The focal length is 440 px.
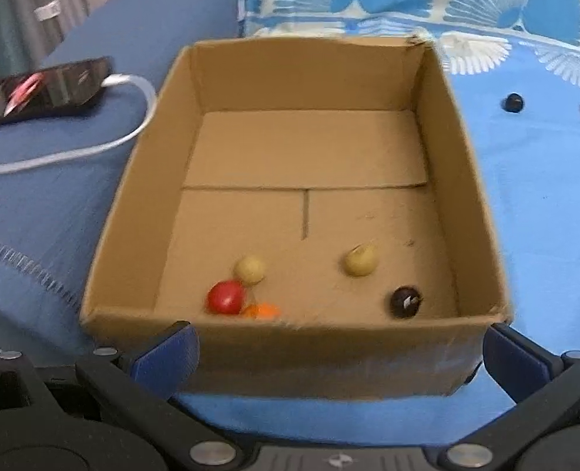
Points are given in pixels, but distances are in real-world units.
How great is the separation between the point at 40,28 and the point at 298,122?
24.93 inches

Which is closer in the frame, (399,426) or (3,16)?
(399,426)

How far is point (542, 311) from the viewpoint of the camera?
367mm

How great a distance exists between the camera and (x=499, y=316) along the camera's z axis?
0.241 m

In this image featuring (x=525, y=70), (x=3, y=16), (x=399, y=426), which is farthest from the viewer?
(x=3, y=16)

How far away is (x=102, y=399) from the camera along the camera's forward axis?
0.080 m

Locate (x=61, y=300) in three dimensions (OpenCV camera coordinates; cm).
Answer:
(-17.1, 4.9, 29.2)

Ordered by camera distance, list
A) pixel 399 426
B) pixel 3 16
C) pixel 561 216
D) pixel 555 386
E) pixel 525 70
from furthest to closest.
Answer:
1. pixel 3 16
2. pixel 525 70
3. pixel 561 216
4. pixel 399 426
5. pixel 555 386

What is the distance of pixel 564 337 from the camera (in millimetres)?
345

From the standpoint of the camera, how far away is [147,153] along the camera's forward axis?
378 mm

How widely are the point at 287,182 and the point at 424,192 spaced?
14.5 centimetres

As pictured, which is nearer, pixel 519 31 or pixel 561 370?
pixel 561 370

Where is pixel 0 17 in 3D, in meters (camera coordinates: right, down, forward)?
(-0.591, -0.414, 0.644)

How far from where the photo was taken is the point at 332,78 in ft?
1.604

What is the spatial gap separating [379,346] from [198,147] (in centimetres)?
33.3

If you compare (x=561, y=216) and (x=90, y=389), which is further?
(x=561, y=216)

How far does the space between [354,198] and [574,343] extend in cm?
26.6

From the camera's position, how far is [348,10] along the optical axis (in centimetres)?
68.3

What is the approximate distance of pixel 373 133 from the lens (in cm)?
49.7

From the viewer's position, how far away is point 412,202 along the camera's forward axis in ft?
1.413

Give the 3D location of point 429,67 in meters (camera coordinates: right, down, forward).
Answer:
(0.151, -0.187, 0.442)

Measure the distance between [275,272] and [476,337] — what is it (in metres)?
0.197

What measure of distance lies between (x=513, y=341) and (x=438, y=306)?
0.259m
